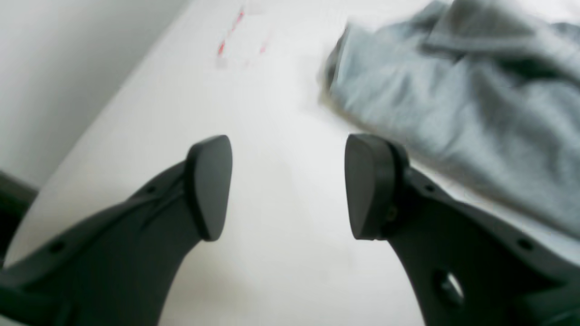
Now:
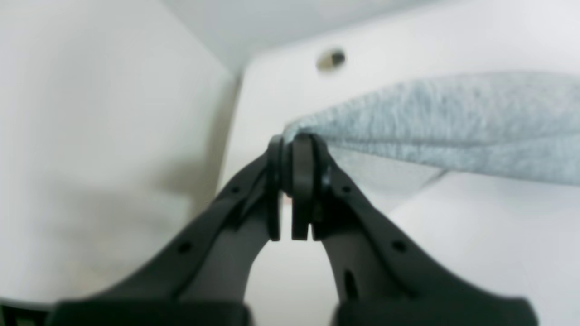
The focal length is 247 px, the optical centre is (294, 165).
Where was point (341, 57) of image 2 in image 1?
out of view
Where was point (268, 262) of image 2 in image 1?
[172, 126]
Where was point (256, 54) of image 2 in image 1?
out of view
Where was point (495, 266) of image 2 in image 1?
[413, 97]
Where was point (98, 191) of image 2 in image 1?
out of view
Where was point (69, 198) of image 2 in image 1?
out of view
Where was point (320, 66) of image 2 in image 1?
out of view
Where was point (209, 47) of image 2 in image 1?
out of view
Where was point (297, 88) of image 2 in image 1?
out of view
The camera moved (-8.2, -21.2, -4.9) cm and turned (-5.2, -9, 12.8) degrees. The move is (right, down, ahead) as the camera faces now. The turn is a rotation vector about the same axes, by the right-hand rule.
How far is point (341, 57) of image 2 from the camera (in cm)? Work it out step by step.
Same point in image 1: out of view, so can't triangulate
Estimated depth ≈ 49.1 cm
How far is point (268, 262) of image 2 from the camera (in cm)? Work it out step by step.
Same point in image 1: (172, 126)
Lens distortion: small
Corrected for the turn = (172, 126) rotated by (5.2, 9, -12.8) degrees = (208, 129)
Shift in y = 129 - 262 = -133 px
Pixels from centre = 129 - 165 = -36 px
Depth = (focal length * move down - pixels from centre * move ahead) / shift = (247 * (-21.2) - (-36) * (-4.9)) / (-133) = (-5236.4 - 176.4) / (-133) = -5412.8 / (-133) = 40.7 cm
